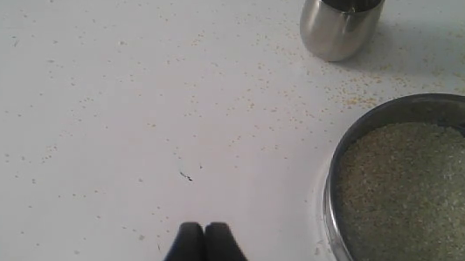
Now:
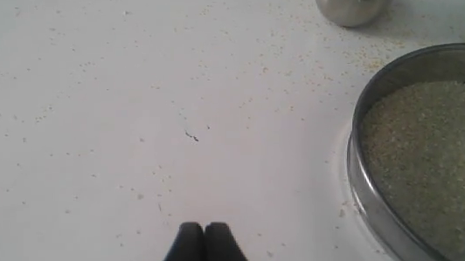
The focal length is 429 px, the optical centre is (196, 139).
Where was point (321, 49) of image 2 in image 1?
[304, 83]
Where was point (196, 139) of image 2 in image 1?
[190, 179]
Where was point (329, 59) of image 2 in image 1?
[311, 95]
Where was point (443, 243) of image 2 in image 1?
out of view
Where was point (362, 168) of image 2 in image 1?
[334, 222]
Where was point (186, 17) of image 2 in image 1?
[178, 47]
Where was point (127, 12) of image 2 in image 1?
[121, 42]
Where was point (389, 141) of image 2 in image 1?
[361, 183]
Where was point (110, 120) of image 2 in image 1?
[111, 160]
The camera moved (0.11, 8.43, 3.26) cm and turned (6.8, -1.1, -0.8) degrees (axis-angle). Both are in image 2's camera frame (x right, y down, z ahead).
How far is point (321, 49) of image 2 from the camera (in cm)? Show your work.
Match in image 1: (304, 83)
Lens distortion: small
Without the rotation = (304, 83) rotated by (-6.8, 1.1, 0.8) degrees = (312, 136)
Parallax in y = 136 - 49 = 87 px
Pixels from centre = 136 - 139 = -3 px
Depth = (focal length · move down - pixels from centre · move ahead) / parallax = (429 · 8.43 - (-3) · 3.26) / 87 = (3616.47 - (-9.78)) / 87 = 3626.25 / 87 = 41.7 cm
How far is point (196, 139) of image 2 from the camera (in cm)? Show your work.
Match in image 1: (190, 179)
Lens distortion: small
Without the rotation = (190, 179) rotated by (-6.8, 1.1, 0.8) degrees = (197, 231)
Parallax in y = 231 - 139 = 92 px
Pixels from centre = 231 - 139 = 92 px
Depth = (focal length · move down - pixels from centre · move ahead) / parallax = (429 · 8.43 - 92 · 3.26) / 92 = (3616.47 - 299.92) / 92 = 3316.55 / 92 = 36.0 cm
